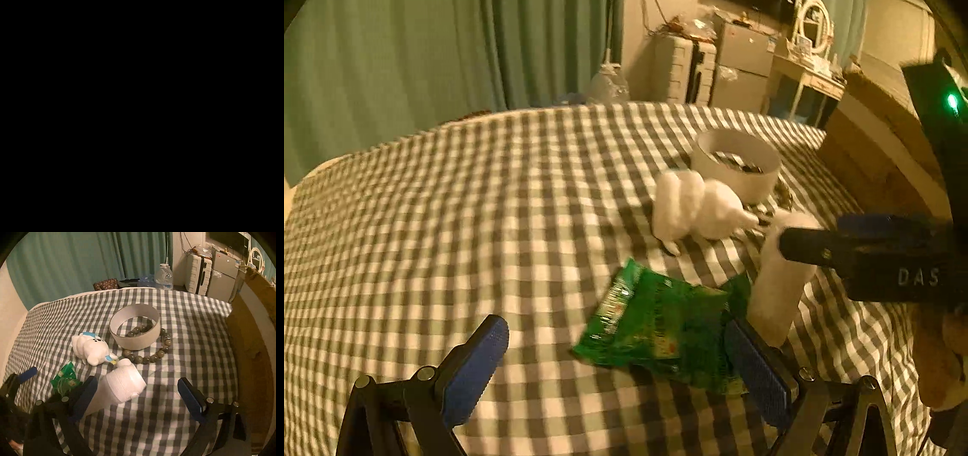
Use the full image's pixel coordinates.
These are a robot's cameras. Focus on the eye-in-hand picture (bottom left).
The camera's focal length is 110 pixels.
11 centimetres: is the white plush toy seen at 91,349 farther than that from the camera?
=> Yes.
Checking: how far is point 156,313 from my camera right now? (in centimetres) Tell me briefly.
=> Point 156,313 sits 16.4 centimetres from the camera.
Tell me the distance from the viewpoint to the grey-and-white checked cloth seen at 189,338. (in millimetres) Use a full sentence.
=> The camera is separated from the grey-and-white checked cloth seen at 189,338 by 168 millimetres.
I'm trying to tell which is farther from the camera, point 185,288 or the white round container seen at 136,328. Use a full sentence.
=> Of the pair point 185,288 and the white round container seen at 136,328, the one farther out is point 185,288.
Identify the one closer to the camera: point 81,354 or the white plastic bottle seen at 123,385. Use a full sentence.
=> Comparing point 81,354 with the white plastic bottle seen at 123,385, the nearer to the camera is the white plastic bottle seen at 123,385.
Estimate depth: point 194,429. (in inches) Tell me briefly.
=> In camera coordinates, point 194,429 has a depth of 3.7 inches.
